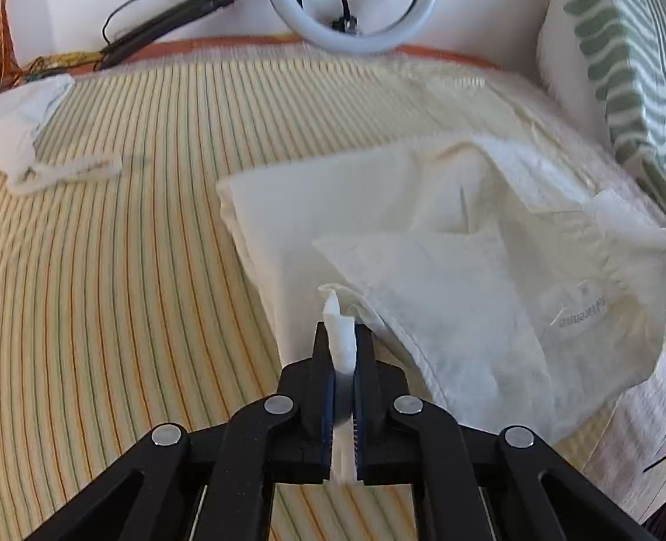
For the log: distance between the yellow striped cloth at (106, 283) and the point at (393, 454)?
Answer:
About 0.18m.
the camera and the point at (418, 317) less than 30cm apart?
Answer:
yes
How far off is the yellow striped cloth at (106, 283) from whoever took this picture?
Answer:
Approximately 0.17m.
